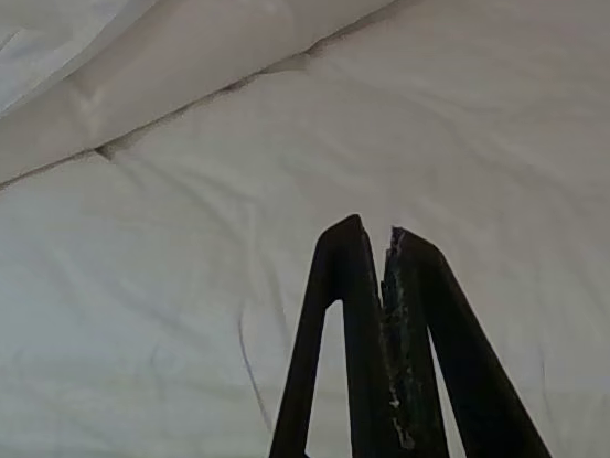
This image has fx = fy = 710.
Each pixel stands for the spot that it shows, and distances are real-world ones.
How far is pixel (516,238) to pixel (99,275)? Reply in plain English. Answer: The actual distance between pixel (516,238) and pixel (99,275) is close to 10.1 inches.
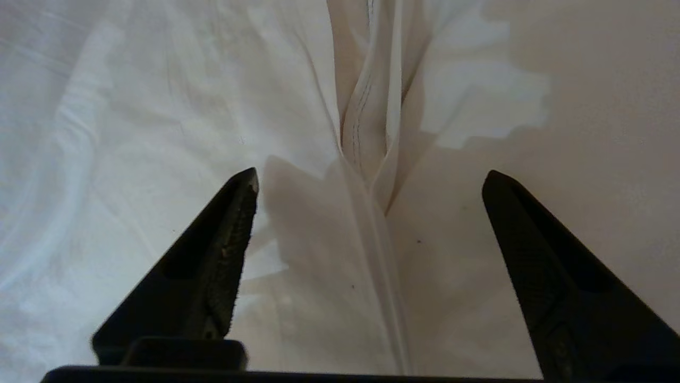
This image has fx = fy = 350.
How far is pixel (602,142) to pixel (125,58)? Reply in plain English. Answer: The actual distance between pixel (602,142) and pixel (125,58) is close to 9.2 inches.
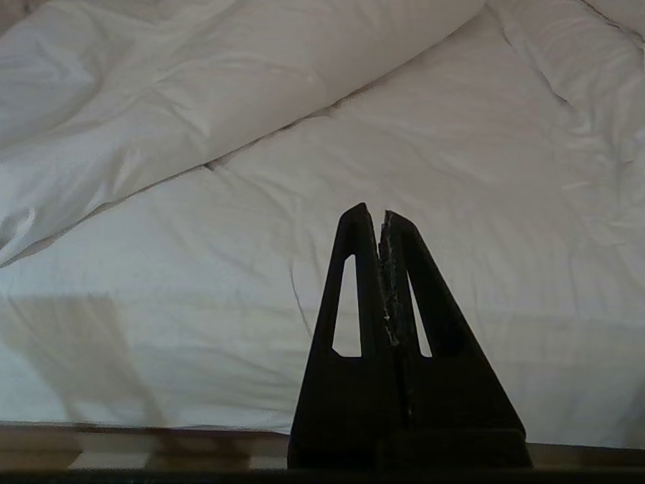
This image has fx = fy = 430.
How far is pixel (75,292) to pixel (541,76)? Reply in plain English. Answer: The actual distance between pixel (75,292) and pixel (541,76) is close to 27.4 inches.
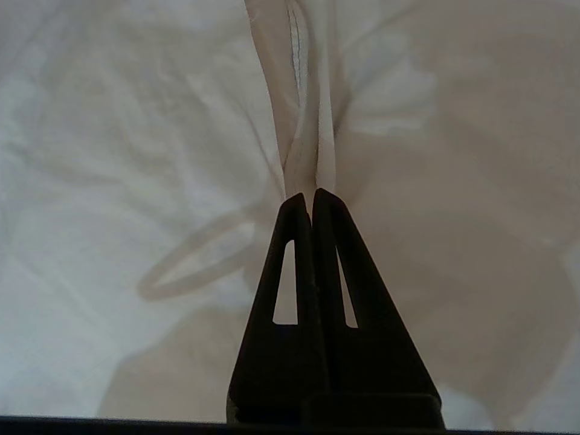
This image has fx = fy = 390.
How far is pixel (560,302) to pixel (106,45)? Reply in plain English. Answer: The actual distance between pixel (560,302) and pixel (106,45) is close to 9.2 inches.
